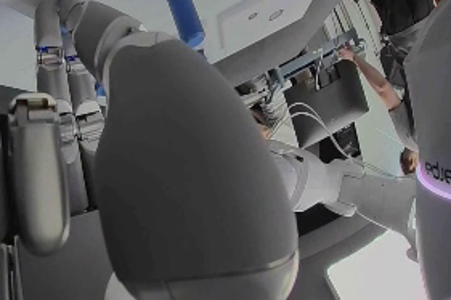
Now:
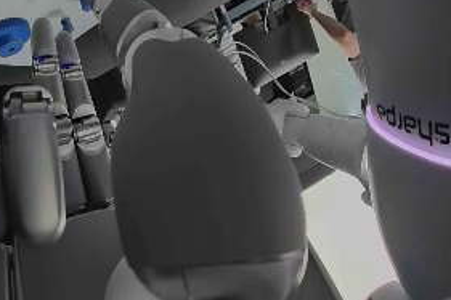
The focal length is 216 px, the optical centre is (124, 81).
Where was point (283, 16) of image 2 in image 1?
[334, 74]
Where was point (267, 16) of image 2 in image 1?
[318, 74]
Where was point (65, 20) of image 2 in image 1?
hidden
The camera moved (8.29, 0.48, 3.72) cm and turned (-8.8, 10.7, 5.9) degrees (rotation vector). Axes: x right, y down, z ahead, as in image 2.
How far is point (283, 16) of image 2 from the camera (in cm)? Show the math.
Same point in image 1: (334, 74)
Lens distortion: too large to triangulate
Estimated depth ≈ 120.4 cm
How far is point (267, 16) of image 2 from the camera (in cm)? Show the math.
Same point in image 1: (318, 74)
Lens distortion: too large to triangulate
Estimated depth ≈ 122.1 cm
